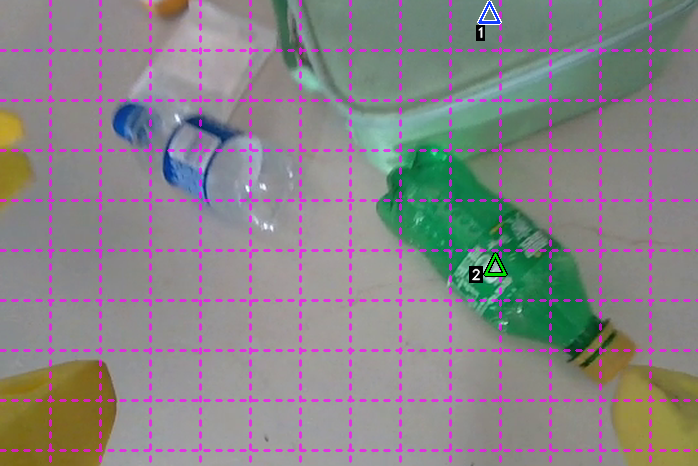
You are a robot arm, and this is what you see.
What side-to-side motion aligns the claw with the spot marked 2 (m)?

right by 0.070

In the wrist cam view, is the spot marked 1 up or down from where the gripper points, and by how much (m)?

up by 0.042

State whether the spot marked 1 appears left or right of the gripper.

right

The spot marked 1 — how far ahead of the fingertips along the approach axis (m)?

0.234

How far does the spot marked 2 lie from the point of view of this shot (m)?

0.266

